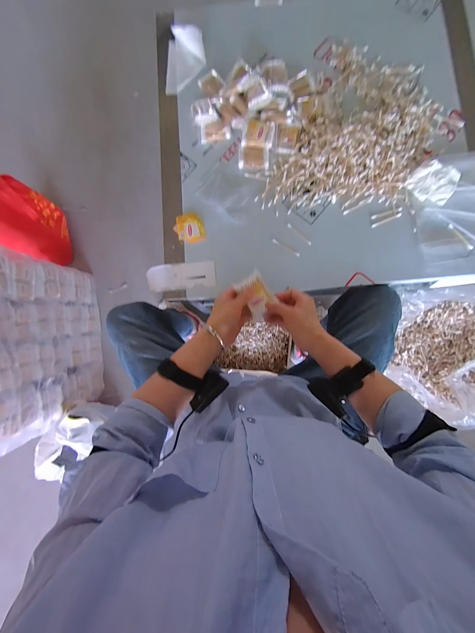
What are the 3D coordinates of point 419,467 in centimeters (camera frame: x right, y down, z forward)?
(21.5, 17.8, 29.4)

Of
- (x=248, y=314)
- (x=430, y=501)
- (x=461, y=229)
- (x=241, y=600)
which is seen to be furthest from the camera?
(x=461, y=229)

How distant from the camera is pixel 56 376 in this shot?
33.12 inches

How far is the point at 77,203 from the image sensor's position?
110.6cm

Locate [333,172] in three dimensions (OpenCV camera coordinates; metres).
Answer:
(0.216, -0.323, 0.562)

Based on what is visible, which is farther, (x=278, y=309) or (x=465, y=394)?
(x=465, y=394)

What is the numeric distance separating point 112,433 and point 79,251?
1.059 m

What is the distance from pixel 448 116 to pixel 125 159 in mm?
1156

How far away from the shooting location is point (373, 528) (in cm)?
19.0

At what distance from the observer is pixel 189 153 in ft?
2.041

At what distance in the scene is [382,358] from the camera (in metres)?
0.522

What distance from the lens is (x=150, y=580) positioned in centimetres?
17.3

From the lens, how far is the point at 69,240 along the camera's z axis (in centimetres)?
107.7

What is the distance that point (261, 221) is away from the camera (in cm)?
59.1

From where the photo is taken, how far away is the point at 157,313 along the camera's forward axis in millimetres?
640

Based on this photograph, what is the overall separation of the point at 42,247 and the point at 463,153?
1391 mm

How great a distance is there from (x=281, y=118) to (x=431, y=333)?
0.789 metres

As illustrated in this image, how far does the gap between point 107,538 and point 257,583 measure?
5.13 inches

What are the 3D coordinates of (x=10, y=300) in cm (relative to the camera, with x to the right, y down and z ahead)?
(-65.8, -4.5, 72.4)

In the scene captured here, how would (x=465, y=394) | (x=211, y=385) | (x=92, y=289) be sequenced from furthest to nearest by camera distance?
1. (x=92, y=289)
2. (x=465, y=394)
3. (x=211, y=385)

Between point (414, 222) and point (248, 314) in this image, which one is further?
point (414, 222)

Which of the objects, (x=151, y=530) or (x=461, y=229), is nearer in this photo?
(x=151, y=530)

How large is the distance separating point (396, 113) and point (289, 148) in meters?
0.238
